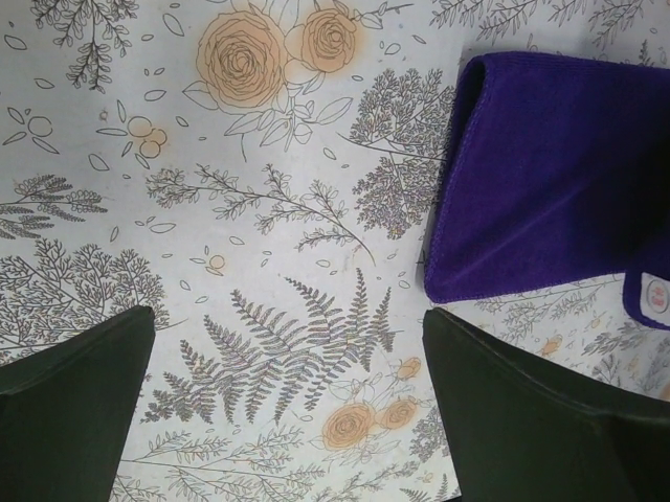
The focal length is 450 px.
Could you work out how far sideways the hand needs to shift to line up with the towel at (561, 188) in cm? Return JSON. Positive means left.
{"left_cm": -17.1}
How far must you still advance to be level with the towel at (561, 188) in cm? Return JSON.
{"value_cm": 13.4}
